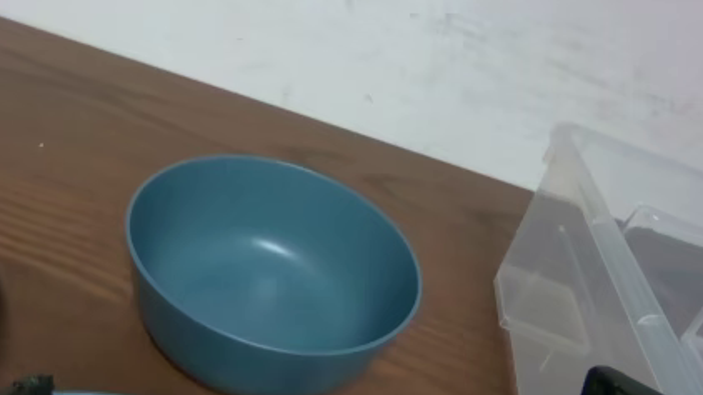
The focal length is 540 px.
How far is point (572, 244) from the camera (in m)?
0.305
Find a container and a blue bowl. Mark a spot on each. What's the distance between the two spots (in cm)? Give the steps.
Container: pixel (667, 274), depth ≈ 42.9 cm
Blue bowl: pixel (279, 274), depth ≈ 37.4 cm
Offset in the image plane ≈ 30.8 cm
Depth offset = 42.9 − 37.4 = 5.5 cm
Total distance = √(offset in the image plane² + depth offset²) = √(30.8² + 5.5²) = 31.3 cm
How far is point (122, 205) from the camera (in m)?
0.390
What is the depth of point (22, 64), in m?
0.524
